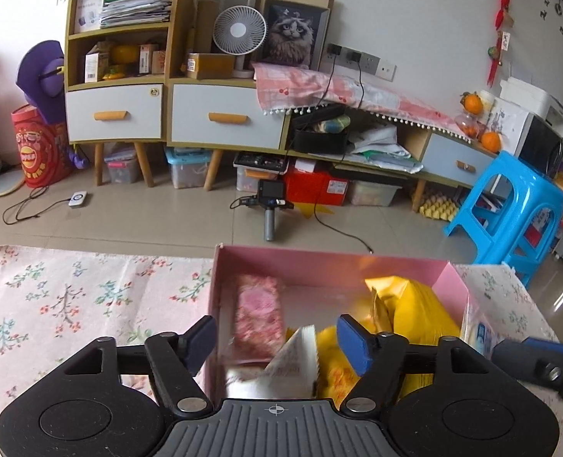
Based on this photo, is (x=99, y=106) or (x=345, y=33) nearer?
(x=99, y=106)

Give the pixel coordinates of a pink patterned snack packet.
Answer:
(260, 321)

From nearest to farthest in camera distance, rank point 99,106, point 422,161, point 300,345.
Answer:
point 300,345 < point 99,106 < point 422,161

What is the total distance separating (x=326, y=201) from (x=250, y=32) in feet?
2.193

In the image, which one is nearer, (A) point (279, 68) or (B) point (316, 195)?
(A) point (279, 68)

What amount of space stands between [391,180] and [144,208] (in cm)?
90.8

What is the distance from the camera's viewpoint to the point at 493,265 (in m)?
0.376

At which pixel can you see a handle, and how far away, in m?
(271,205), 0.826 m

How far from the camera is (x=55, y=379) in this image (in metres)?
0.052

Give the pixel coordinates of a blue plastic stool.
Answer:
(508,209)

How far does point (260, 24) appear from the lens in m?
0.764

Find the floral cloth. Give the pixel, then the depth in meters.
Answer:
[65, 294], 0.211 meters

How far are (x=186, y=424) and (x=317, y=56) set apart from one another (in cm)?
117.5

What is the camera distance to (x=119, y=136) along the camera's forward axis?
2.650ft

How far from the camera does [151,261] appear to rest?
0.881 ft

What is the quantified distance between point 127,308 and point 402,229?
40.26 inches

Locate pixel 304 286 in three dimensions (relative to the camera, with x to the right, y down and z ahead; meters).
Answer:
(0.022, 0.055, 0.268)

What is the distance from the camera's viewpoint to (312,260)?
0.256 meters

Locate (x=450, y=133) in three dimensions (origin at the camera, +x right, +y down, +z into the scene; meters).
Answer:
(0.644, -0.375, 0.929)

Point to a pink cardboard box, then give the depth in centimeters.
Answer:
[231, 263], 23.8 centimeters

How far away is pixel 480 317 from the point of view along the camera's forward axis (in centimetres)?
16.8

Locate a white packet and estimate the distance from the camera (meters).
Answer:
[296, 365], 0.152 meters

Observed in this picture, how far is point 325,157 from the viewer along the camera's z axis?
95.2 centimetres
